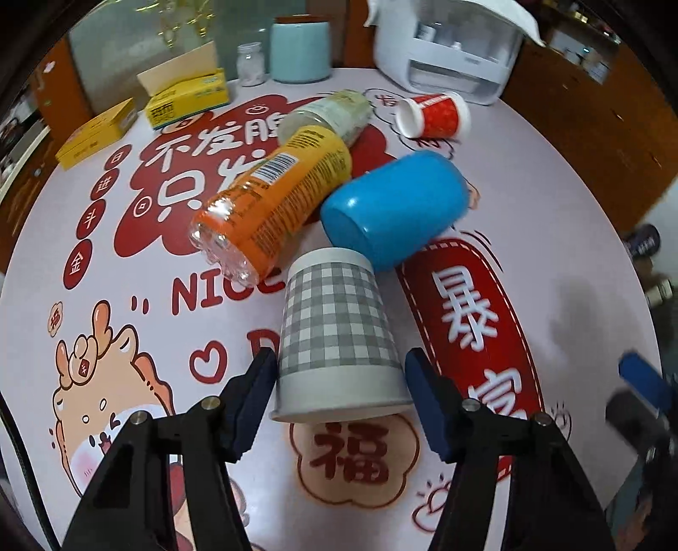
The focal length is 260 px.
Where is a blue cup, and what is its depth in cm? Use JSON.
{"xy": [394, 212], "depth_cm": 15.5}
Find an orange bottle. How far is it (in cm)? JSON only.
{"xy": [271, 208], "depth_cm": 14.5}
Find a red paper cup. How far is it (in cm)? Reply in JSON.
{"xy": [434, 117], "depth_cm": 24.3}
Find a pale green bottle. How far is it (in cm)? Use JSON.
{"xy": [335, 115], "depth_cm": 19.3}
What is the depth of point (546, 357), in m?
0.173
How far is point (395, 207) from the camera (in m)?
0.155
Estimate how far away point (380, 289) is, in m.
0.190
